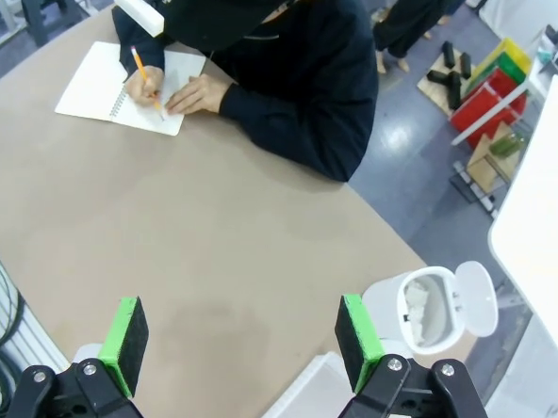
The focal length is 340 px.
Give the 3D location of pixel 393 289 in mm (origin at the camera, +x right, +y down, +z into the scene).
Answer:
(177, 123, 498)

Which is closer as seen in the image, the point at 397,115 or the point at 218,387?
the point at 218,387

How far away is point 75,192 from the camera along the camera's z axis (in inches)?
21.72

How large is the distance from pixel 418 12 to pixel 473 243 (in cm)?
131.9

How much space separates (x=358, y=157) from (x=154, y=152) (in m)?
0.384

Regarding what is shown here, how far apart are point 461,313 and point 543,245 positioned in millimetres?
524

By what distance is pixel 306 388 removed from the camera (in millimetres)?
522

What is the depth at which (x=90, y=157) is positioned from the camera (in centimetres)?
57.7

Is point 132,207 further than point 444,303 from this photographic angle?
Yes

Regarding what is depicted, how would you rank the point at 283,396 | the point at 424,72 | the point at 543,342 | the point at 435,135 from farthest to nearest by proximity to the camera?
the point at 424,72, the point at 435,135, the point at 543,342, the point at 283,396

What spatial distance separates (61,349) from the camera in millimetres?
461

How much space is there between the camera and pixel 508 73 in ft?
6.233

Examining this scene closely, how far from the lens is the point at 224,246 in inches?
22.76

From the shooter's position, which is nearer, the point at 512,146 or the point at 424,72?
the point at 512,146

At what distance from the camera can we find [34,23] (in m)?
1.382

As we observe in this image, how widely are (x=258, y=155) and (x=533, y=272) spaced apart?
761mm

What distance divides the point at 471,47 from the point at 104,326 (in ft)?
10.671

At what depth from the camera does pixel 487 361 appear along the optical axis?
5.125 ft

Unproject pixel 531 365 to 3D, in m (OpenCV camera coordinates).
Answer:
(1.382, 0.833, 1.358)

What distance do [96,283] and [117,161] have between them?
0.747 ft

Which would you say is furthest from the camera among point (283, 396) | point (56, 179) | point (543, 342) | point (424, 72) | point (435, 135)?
point (424, 72)

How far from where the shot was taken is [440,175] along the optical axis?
1857mm

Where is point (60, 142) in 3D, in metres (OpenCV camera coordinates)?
(-0.430, -0.136, 0.574)
